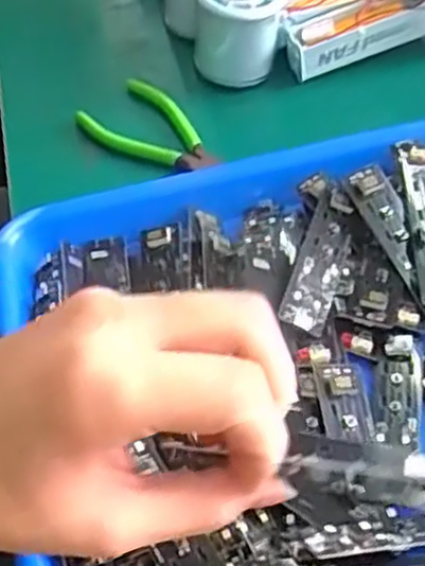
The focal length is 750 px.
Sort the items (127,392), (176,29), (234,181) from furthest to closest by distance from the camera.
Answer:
(176,29)
(234,181)
(127,392)

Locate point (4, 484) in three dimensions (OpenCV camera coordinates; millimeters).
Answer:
(-60, 59, 216)

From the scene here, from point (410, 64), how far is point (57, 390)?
421mm

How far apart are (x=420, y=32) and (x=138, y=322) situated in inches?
14.88

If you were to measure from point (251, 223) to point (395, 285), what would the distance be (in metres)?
0.09

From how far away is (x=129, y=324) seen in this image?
0.21m

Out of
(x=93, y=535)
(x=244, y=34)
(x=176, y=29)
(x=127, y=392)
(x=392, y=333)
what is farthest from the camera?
(x=176, y=29)

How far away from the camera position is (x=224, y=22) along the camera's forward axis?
1.630 ft

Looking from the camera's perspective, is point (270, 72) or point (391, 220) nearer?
point (391, 220)

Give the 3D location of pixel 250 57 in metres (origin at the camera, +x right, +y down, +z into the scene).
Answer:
(0.025, -0.147, 0.501)

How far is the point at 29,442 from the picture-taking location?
20.9 centimetres

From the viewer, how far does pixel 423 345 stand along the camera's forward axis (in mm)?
379

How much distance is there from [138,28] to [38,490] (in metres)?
0.45

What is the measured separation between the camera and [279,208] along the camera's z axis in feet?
1.44

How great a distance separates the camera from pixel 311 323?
1.222ft

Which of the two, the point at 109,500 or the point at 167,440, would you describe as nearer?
the point at 109,500

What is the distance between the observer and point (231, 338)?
0.22 metres

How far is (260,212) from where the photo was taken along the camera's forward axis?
17.22 inches

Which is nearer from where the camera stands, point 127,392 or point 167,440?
point 127,392

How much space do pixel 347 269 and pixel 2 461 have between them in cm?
23.2

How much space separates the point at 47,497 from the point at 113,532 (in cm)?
2.5

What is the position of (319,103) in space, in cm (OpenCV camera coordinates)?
(7.7, -13.0, 55.3)

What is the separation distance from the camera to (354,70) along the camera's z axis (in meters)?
0.54
